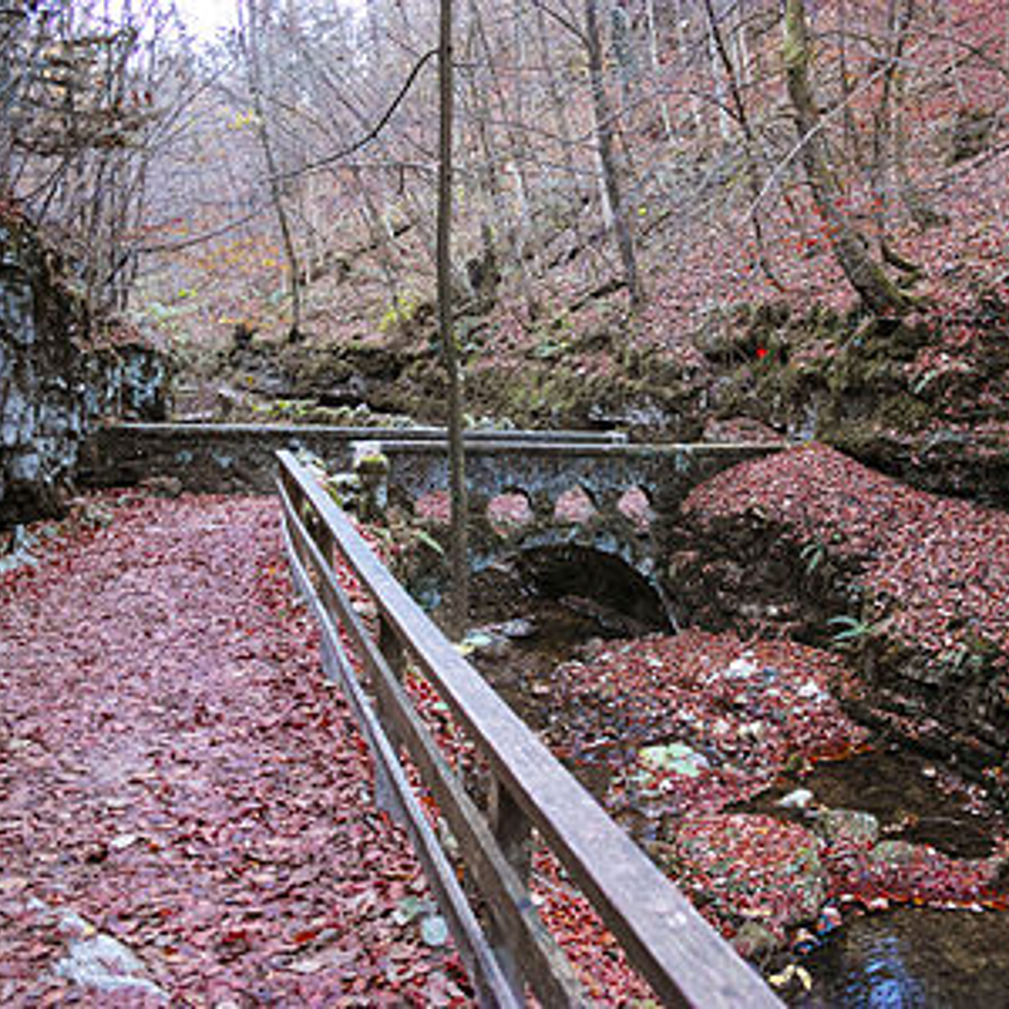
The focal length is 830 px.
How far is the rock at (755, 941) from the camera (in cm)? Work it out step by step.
Opposite edges: (730, 940), (786, 940)
Actual size: about 42.9 cm
Size in the image = 786 - 730 = 56 px
Depth = focal length * actual size / size in the image = 830 * 42.9 / 56 = 635.8 cm
